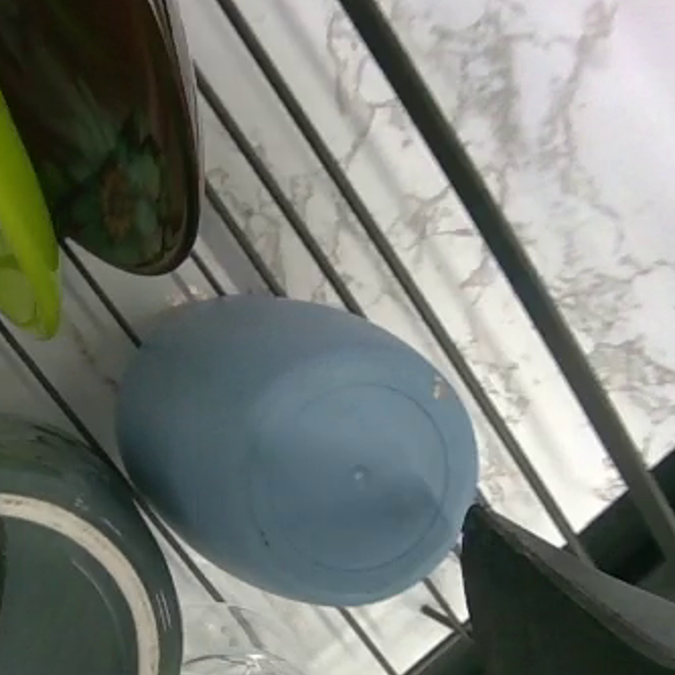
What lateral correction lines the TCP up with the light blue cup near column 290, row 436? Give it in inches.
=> Right 0.4 in
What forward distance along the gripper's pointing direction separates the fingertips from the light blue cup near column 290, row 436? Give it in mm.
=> 12 mm
